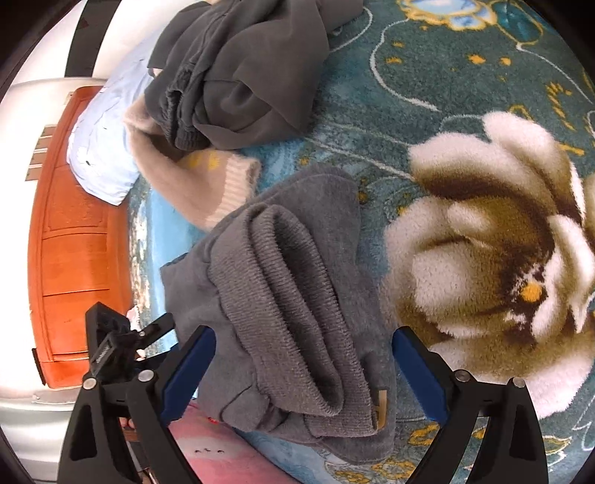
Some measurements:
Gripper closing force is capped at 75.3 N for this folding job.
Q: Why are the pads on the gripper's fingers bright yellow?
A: They're blue, not yellow.
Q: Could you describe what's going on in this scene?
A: A black gripper with blue pads on its fingers is positioned around a folded grey garment. The clothing lies on a blue-green blanket with a floral pattern, alongside another dark garment and a beige knitted one. A reddish-orange wooden panel and a pale blue pillow-like item are visible to the left.
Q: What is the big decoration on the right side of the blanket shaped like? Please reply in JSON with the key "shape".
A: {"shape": "flower"}
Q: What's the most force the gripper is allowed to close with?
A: 75.3 N
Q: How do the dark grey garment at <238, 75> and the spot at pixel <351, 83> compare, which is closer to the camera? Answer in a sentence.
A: Looking at the dark grey garment at <238, 75> and the spot at pixel <351, 83>, what sits nearer the lens is the spot at pixel <351, 83>.
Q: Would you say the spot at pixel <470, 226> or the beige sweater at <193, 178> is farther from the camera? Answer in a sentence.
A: Of the spot at pixel <470, 226> and the beige sweater at <193, 178>, the camera is farther from the beige sweater at <193, 178>.
